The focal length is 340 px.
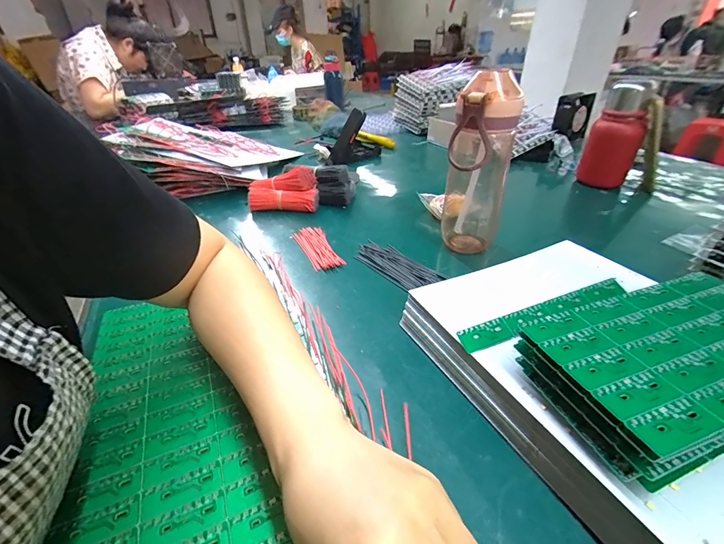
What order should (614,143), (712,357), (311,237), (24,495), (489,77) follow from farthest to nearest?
(614,143), (311,237), (489,77), (712,357), (24,495)

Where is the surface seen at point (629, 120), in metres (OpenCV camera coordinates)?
(0.480, -0.272, 0.610)

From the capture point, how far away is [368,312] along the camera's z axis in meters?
0.371

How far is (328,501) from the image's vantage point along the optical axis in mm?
151

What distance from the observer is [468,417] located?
26.6 cm

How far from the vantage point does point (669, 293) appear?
0.265 m

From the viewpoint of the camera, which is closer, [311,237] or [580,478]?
[580,478]

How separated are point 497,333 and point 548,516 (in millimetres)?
124

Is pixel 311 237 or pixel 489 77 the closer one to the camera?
pixel 489 77

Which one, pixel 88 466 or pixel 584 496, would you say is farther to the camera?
pixel 88 466

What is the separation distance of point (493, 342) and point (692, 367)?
4.65 inches

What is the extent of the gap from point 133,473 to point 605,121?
839mm

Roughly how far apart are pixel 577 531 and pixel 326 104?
4.252 feet

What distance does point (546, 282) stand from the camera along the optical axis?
1.221ft

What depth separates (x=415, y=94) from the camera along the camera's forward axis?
41.09 inches

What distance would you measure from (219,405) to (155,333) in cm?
12.5

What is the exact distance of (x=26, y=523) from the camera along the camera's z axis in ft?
0.501

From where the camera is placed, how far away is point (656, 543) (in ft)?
0.546

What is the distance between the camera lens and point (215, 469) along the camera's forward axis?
22.9 cm

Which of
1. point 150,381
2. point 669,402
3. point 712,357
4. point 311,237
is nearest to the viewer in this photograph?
point 669,402

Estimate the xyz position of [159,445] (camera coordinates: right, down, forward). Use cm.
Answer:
(-14.6, 12.5, 24.3)

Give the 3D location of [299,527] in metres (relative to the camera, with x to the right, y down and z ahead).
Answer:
(-0.029, 0.118, 0.157)

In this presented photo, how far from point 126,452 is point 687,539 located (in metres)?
0.335
